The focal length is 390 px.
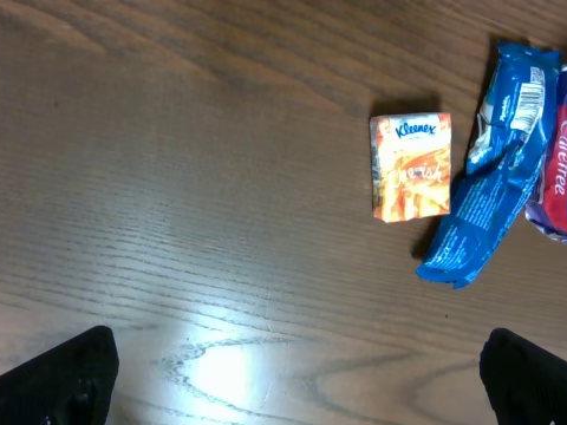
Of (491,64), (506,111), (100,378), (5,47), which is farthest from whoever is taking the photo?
(491,64)

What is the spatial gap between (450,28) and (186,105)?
0.20 m

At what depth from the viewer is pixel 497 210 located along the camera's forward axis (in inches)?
10.93

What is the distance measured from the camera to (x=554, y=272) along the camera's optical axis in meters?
0.34

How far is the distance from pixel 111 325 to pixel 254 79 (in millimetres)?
205

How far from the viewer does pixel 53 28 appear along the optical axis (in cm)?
23.9

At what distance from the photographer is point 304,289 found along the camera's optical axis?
0.994ft

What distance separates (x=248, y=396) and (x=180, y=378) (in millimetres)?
58

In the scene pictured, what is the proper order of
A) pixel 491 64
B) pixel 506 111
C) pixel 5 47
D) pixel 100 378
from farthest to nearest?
pixel 491 64 → pixel 506 111 → pixel 5 47 → pixel 100 378

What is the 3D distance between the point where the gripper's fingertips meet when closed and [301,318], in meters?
0.22

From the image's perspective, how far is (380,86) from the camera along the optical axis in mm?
278

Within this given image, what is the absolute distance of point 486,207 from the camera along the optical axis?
0.28 meters

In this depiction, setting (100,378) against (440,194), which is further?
(440,194)

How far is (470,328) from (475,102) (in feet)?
0.65

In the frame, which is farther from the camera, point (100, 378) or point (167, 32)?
point (167, 32)

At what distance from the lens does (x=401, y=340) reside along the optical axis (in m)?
0.33

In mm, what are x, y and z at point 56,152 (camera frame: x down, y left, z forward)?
(-39, 148, 255)

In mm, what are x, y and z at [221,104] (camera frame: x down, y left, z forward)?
(-74, 42, 264)

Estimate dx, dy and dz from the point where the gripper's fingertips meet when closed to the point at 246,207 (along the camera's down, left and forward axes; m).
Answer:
(-0.038, 0.029, 0.187)

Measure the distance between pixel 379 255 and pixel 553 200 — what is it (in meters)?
0.13

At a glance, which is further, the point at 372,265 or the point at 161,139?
the point at 372,265

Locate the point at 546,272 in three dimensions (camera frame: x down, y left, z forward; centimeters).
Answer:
(5.4, -23.9, 33.7)

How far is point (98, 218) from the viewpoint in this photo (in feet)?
0.88

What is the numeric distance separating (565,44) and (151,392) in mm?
426

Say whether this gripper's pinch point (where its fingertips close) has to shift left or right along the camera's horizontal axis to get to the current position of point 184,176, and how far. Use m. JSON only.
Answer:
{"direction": "left", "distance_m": 0.071}

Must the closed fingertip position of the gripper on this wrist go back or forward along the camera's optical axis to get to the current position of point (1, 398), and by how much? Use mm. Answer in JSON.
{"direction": "back", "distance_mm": 32}

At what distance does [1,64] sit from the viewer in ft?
0.79
